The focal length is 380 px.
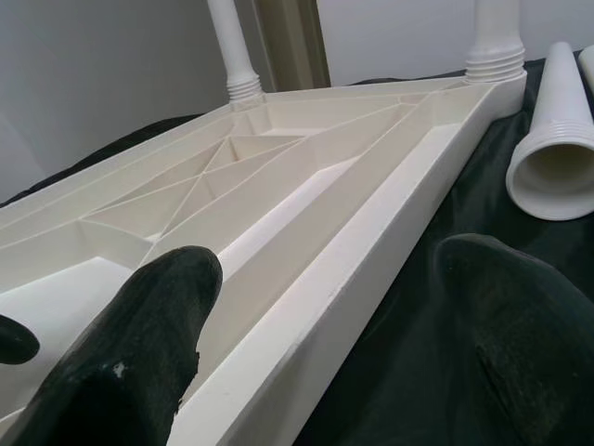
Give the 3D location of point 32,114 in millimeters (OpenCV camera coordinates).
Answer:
(-606, -238, 856)

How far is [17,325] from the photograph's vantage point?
6.70 inches

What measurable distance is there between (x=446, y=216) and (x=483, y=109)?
111mm

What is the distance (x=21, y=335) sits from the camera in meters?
0.17

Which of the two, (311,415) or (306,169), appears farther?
(306,169)

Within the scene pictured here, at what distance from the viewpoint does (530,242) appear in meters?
0.17

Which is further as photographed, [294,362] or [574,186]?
[574,186]

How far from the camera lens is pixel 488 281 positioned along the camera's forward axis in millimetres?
79

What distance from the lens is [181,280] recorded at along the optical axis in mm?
78

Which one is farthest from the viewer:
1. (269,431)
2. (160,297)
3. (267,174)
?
(267,174)

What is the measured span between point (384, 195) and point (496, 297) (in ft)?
0.46

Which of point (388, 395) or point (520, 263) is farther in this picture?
point (388, 395)

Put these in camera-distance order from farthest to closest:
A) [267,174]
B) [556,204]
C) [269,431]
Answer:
[267,174] → [556,204] → [269,431]

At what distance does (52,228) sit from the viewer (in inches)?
10.58

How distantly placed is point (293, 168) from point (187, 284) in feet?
0.72

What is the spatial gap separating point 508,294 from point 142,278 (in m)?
0.07

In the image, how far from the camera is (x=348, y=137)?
31.1 centimetres

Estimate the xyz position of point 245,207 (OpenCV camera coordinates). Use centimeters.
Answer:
(-3.5, -0.7, 25.3)

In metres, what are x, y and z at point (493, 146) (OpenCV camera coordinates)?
(0.138, -0.050, 0.261)

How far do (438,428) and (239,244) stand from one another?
15.5 cm

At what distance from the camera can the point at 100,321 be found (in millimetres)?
64

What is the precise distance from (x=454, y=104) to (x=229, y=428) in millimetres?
280

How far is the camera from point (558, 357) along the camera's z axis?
0.197 feet
